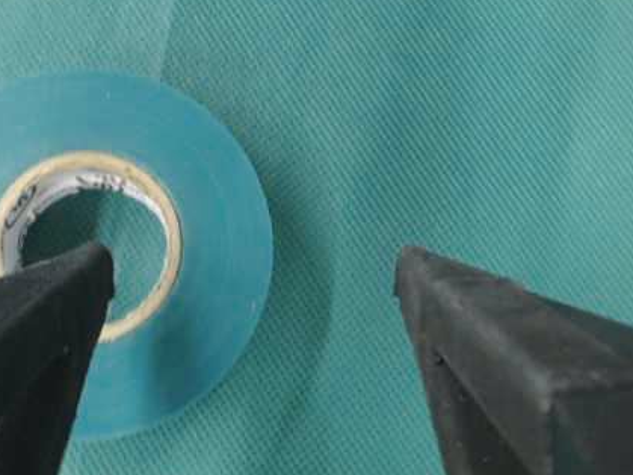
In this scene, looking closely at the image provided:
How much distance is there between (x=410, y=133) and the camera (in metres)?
0.214

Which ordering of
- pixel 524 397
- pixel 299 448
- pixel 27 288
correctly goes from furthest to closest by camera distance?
pixel 299 448
pixel 27 288
pixel 524 397

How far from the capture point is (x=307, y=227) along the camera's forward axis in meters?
0.208

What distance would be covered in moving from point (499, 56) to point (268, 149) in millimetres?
56

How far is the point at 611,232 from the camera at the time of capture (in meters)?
0.213

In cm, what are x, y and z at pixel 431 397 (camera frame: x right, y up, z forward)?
(1.6, -2.2, 13.9)

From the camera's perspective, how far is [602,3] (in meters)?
0.224

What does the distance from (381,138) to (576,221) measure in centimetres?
4.5

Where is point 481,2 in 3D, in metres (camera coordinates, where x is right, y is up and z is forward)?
(0.037, 0.053, 0.222)

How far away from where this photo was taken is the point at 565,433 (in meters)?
0.091

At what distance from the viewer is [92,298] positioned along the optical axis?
14.1 centimetres

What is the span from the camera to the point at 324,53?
21.7 cm

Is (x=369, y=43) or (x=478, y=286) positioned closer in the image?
(x=478, y=286)

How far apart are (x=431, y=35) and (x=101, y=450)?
113 millimetres

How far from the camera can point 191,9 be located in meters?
0.216

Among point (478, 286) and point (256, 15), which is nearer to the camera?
point (478, 286)

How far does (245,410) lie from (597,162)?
93 mm

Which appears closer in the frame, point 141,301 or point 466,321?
point 466,321

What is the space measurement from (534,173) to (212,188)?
72mm

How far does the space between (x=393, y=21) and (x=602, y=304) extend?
0.076m

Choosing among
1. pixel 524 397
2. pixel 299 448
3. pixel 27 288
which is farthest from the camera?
pixel 299 448

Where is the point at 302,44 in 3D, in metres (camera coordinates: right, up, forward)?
(-0.003, 0.042, 0.217)

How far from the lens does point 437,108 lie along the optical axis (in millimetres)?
216
